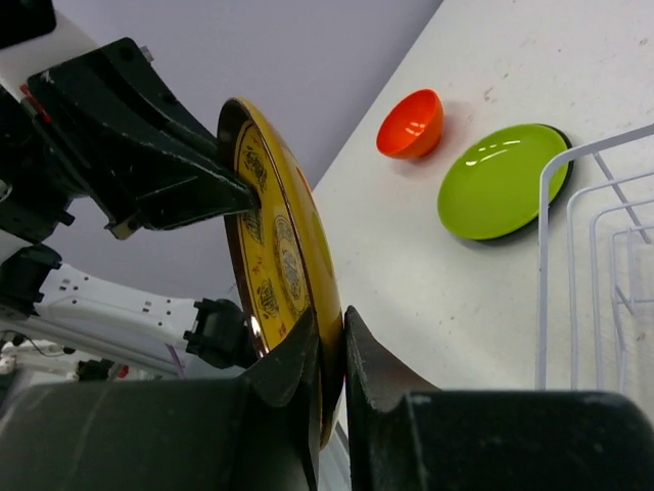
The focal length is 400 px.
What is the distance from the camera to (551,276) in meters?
0.372

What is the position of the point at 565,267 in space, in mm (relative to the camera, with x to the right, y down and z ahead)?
(211, 14, 366)

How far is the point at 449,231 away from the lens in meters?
0.496

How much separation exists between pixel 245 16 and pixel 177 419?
81.4 centimetres

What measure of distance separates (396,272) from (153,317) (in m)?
0.332

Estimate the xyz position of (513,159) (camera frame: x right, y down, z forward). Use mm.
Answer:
(202, -105, 453)

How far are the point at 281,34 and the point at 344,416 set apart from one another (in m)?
0.664

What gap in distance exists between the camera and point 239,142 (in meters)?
0.190

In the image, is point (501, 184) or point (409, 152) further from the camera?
point (409, 152)

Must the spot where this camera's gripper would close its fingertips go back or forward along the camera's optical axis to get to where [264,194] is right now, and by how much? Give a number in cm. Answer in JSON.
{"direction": "forward", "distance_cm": 5.1}

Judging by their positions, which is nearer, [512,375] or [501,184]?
[512,375]

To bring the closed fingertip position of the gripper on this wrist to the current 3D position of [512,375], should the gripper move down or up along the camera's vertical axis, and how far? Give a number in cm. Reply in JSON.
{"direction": "down", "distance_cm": 9.3}

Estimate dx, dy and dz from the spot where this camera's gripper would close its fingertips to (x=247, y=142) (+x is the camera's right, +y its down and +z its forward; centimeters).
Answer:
(-3.9, -6.8, 3.5)

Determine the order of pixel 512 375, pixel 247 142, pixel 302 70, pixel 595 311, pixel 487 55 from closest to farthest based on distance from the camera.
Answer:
pixel 247 142 < pixel 595 311 < pixel 512 375 < pixel 487 55 < pixel 302 70

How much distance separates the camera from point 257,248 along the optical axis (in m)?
0.224

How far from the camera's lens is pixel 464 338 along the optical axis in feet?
1.351

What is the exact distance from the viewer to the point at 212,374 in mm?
786

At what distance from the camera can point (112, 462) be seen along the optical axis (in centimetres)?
3.0

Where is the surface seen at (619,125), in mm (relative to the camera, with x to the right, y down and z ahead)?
(279, -124, 389)

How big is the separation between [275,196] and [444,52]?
0.644 m

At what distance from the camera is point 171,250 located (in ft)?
2.695

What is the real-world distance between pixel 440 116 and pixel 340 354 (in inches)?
19.76

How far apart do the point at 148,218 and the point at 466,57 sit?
0.593 m

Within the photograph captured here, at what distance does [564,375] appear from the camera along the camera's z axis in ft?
1.065

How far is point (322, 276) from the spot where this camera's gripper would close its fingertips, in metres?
0.032

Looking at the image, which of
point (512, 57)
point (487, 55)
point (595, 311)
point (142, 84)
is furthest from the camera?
point (487, 55)

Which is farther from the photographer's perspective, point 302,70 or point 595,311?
point 302,70
